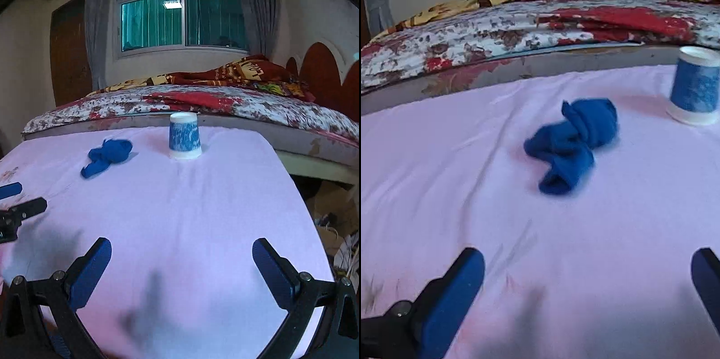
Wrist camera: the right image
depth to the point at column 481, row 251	20.1 centimeters.
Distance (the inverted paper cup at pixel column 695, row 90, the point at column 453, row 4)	149.9 centimeters.
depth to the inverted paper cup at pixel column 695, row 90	26.2 centimeters.
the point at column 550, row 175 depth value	23.5 centimeters.
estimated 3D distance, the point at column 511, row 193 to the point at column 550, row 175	4.0 centimeters.
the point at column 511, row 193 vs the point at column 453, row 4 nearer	The point at column 511, row 193.
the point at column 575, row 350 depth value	13.6 centimeters.
